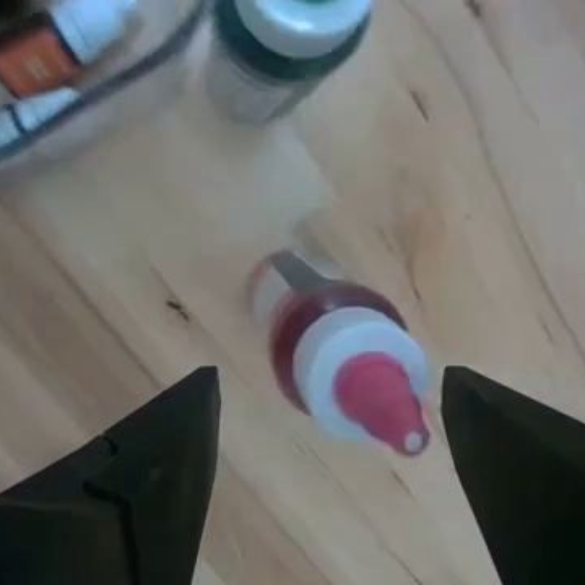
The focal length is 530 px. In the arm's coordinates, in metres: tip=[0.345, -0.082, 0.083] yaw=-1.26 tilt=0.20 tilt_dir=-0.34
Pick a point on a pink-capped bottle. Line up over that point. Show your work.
Pink-capped bottle: at (345, 361)
Where the gripper would land: (331, 384)
Gap right in the picture ≈ 0.003 m
Gap up in the picture ≈ 0.004 m
Picture right, in the arm's axes = (cos(yaw), sin(yaw)) = (cos(-1.26), sin(-1.26)) = (0.306, -0.952)
Picture up, in the arm's axes = (-sin(yaw), cos(yaw)) = (0.952, 0.306)
Move = gap right * picture right + gap up * picture up = 0.003 * (0.306, -0.952) + 0.004 * (0.952, 0.306) = (0.005, -0.002) m
Target = tip + move = (0.345, -0.082) + (0.005, -0.002) = (0.350, -0.084) m
Distance to move = sqrt(0.005^2 + (-0.002)^2) = 0.005 m
Already lined up (within 0.02 m)? 0.005 < 0.02, so yes
